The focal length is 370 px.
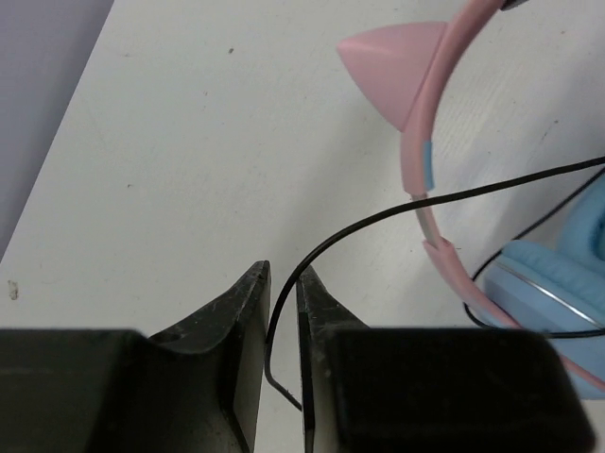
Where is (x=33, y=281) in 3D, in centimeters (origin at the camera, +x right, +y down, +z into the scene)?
(-38.5, 7.7, 52.6)

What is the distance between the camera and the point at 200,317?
0.088 metres

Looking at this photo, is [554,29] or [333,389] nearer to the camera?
[333,389]

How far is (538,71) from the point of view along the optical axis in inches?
11.79

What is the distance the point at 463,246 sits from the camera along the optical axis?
31.4 cm

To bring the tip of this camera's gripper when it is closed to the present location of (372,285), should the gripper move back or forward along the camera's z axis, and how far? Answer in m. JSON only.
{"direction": "forward", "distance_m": 0.192}

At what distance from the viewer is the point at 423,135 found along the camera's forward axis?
16.4 cm

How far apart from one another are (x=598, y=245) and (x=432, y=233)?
0.090 metres

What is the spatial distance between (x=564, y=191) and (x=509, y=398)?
0.326 m

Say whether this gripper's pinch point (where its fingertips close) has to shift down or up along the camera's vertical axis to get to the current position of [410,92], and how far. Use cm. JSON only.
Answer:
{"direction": "up", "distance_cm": 7.6}

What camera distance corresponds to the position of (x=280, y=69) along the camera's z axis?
0.393 meters

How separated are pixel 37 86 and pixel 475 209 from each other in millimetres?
563

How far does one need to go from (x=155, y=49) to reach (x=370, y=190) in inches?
13.25

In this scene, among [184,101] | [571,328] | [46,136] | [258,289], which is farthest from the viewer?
[46,136]

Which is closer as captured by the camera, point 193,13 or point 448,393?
point 448,393

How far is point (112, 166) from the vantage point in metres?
0.479

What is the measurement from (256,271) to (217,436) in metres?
0.068

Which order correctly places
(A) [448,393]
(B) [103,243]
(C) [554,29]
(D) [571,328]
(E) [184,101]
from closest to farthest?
(A) [448,393]
(D) [571,328]
(C) [554,29]
(E) [184,101]
(B) [103,243]

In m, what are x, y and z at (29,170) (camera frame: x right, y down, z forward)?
(-0.397, -0.086, 0.536)

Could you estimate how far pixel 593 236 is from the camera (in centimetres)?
19.2

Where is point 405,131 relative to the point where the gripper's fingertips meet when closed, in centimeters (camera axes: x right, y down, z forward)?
(5.7, -6.3, 2.6)

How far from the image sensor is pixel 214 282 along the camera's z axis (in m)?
0.408

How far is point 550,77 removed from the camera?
29.6cm

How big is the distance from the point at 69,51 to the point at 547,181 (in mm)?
590

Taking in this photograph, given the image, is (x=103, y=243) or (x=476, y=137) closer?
(x=476, y=137)

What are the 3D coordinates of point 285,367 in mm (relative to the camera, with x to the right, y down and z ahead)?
(-12, 140, 369)

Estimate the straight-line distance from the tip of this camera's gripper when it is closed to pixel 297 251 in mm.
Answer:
224
